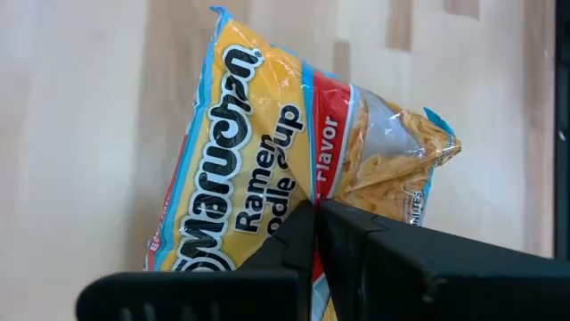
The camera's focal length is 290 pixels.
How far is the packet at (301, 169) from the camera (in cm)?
10.5
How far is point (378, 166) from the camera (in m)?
0.105
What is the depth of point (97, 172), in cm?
11.7
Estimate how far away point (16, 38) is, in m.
0.110
